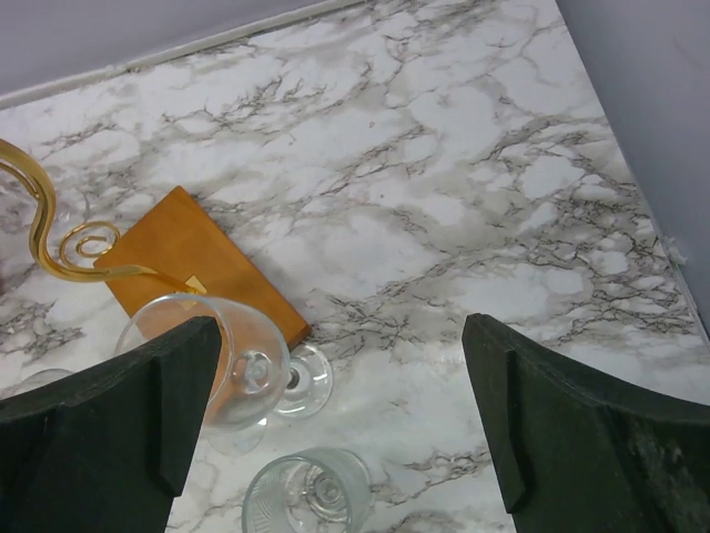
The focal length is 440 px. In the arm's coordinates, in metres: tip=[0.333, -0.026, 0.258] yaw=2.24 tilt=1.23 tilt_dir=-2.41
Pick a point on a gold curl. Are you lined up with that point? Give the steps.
Gold curl: pixel (20, 166)
Where the gripper would land, going straight down: (400, 387)
Gap right in the picture ≈ -0.171 m
Gap up in the picture ≈ 0.095 m
Picture right, in the arm's axes = (cos(yaw), sin(yaw)) = (cos(2.24), sin(2.24)) = (-0.620, 0.784)
Picture up, in the arm's axes = (-sin(yaw), cos(yaw)) = (-0.784, -0.620)
Move = gap right * picture right + gap up * picture up = -0.171 * (-0.620, 0.784) + 0.095 * (-0.784, -0.620) = (0.032, -0.193) m
New position = tip + move = (0.333, -0.026) + (0.032, -0.193) = (0.365, -0.219) m
Distance to move = sqrt(0.032^2 + (-0.193)^2) = 0.196 m
Lined up (within 0.02 m)? 0.196 >= 0.02, so no
